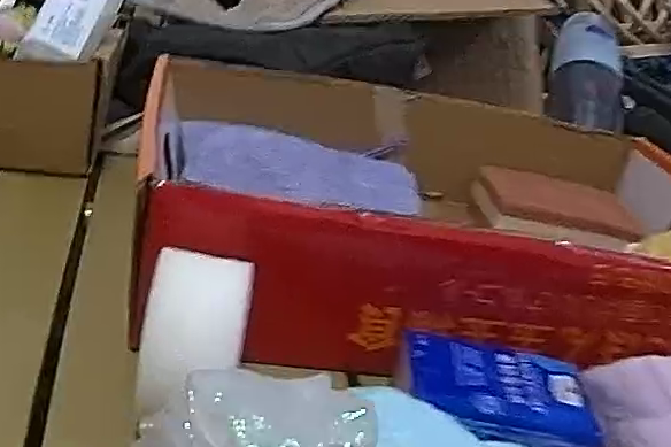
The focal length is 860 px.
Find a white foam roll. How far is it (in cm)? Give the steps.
Position in the image: (197, 306)
Edge pixels: (142, 329), (242, 347)
Size in pixels = √((242 − 142)² + (347 − 329)²) = 102 px
Actual size ≈ 3.0 cm
Distance from the camera = focal length × actual size ÷ size in pixels = 860 × 3.0 ÷ 102 = 25.3 cm
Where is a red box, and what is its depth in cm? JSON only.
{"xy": [344, 280], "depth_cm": 31.8}
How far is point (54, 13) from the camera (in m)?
0.47
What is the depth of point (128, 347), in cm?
33.2
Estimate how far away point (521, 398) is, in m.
0.30
